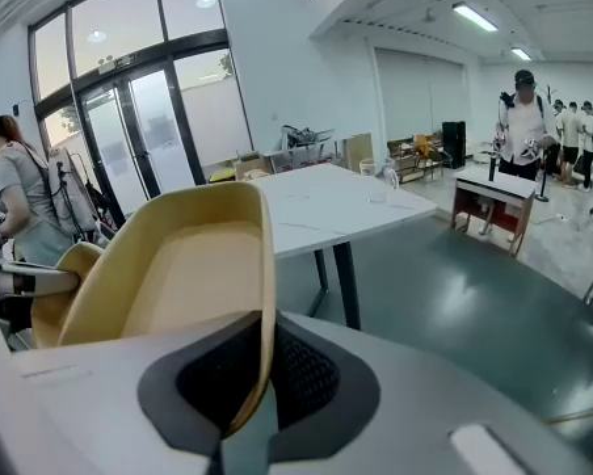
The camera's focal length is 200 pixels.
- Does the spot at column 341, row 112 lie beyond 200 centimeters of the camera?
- Yes.
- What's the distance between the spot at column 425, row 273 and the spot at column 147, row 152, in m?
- ~3.560 meters.
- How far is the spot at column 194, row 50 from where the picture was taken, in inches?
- ~74.5 inches.
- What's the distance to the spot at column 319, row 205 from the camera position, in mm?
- ~513 millimeters.
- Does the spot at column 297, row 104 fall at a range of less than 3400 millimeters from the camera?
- Yes.
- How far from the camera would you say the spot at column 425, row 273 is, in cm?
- ~124.1 centimeters.
